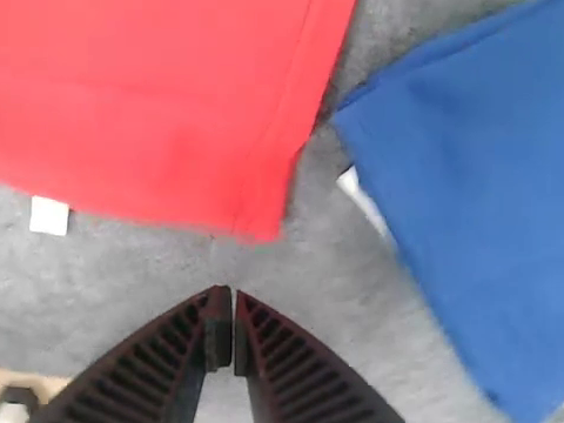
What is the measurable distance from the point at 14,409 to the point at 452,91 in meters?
0.239

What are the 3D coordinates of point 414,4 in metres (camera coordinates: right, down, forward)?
(0.053, -0.083, 0.215)

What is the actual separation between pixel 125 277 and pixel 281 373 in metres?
0.155

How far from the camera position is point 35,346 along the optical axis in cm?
24.6

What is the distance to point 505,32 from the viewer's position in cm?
19.6

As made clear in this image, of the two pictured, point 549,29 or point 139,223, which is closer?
point 549,29

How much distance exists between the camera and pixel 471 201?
0.682 feet

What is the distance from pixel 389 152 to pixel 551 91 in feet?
0.204

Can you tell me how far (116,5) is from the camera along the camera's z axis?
0.207 meters

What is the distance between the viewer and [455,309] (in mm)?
216

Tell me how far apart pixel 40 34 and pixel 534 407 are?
24.6cm

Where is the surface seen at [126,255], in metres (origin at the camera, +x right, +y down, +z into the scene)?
(-0.070, 0.020, 0.237)

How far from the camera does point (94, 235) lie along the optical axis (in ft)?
0.765

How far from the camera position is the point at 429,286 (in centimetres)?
21.5

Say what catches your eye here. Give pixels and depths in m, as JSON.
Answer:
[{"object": "blue shirt", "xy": [501, 182], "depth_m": 0.207}]

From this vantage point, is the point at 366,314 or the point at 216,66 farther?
the point at 366,314

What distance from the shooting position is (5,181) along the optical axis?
0.732 ft
